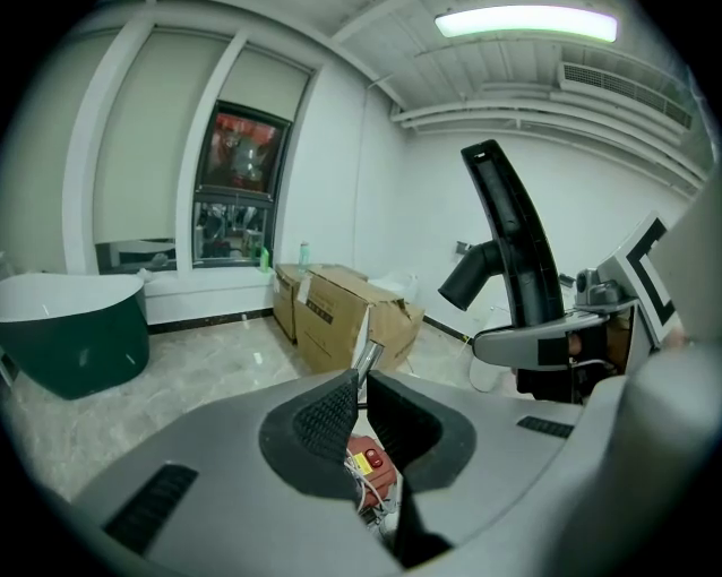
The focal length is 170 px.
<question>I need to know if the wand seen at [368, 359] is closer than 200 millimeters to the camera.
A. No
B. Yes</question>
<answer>A.</answer>
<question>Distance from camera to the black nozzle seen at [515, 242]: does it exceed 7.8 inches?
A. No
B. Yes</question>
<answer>A.</answer>
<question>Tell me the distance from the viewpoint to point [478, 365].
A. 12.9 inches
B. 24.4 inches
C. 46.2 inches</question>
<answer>C.</answer>
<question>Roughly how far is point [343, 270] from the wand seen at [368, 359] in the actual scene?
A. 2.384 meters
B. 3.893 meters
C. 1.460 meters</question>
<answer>C.</answer>
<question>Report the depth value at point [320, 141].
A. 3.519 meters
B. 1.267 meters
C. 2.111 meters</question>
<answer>B.</answer>
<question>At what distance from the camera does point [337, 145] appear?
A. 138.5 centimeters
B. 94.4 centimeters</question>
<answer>A.</answer>
